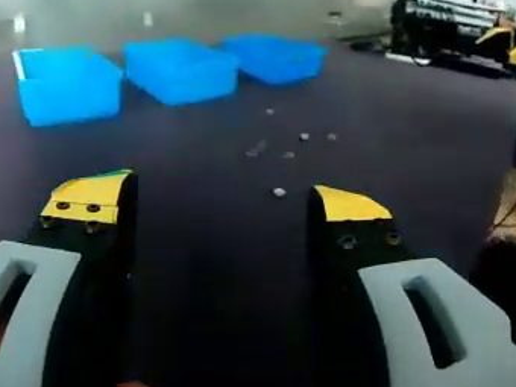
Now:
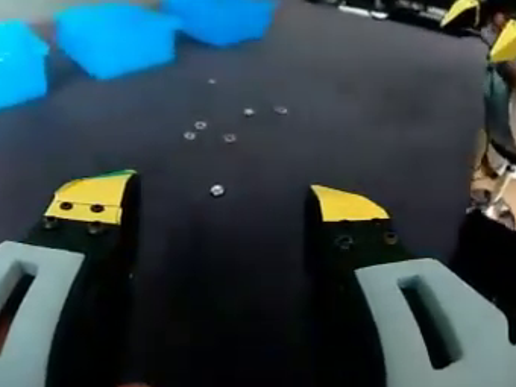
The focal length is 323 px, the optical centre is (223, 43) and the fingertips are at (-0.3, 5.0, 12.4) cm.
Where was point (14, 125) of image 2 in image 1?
[86, 135]
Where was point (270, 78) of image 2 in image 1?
[322, 111]
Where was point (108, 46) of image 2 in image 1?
[174, 76]
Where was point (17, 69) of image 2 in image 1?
[91, 87]
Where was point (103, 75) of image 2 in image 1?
[170, 101]
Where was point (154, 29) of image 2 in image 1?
[217, 64]
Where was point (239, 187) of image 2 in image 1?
[297, 193]
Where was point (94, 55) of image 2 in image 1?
[161, 84]
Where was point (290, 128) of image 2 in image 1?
[339, 152]
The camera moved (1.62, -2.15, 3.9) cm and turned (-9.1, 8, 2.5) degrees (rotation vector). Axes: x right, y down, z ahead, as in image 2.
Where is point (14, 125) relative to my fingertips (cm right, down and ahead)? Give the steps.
Same point in image 1: (86, 135)
Lens distortion: too large to triangulate
Depth ≈ 24.6 cm
Right of the camera ≈ -19.3 cm
Down from the camera ≈ 7.5 cm
Offset = (right, down, depth) − fingertips = (-19.3, 7.5, 24.6) − (-0.3, 5.0, 12.4) = (-19.0, 2.5, 12.2) cm
Is that point where the fingertips would close? no
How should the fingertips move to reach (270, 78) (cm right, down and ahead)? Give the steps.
Same point in image 1: (322, 111)
Lens distortion: too large to triangulate
Depth ≈ 37.6 cm
Right of the camera = (x − centre x) × depth / focal length = (270 − 223) × 37.6 / 323 = 5.5 cm
Down from the camera = (y − centre y) × depth / focal length = (78 − 43) × 37.6 / 323 = 4.1 cm
Offset = (right, down, depth) − fingertips = (5.5, 4.1, 37.6) − (-0.3, 5.0, 12.4) = (5.8, -0.9, 25.2) cm
Is that point where the fingertips would close? no
